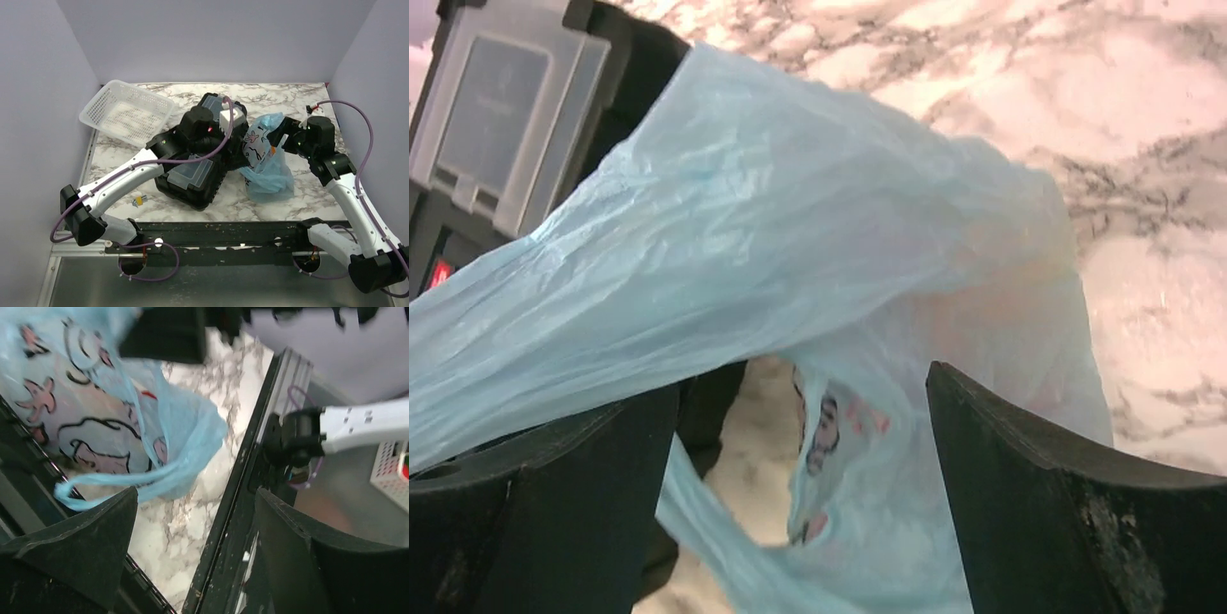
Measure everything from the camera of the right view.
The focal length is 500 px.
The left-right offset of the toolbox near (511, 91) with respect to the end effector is 151 millimetres left.
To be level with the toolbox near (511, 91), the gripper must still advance 169 millimetres.
